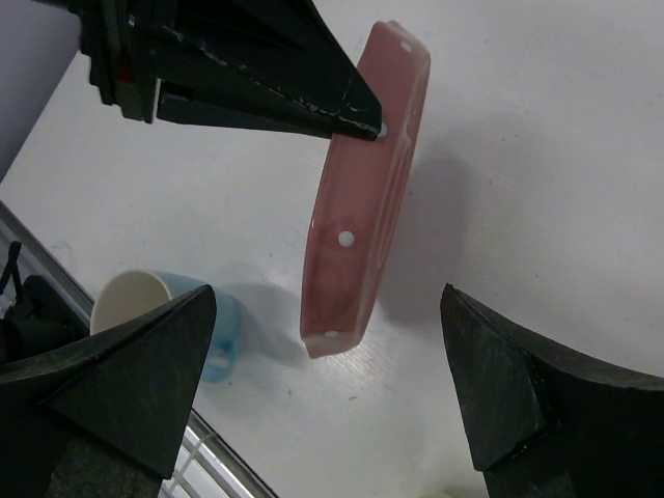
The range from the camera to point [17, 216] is 53.3 centimetres.
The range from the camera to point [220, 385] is 38.6 centimetres.
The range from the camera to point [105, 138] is 49.9 centimetres.
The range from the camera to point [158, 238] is 44.2 centimetres.
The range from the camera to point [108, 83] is 13.3 centimetres.
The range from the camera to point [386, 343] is 33.9 centimetres.
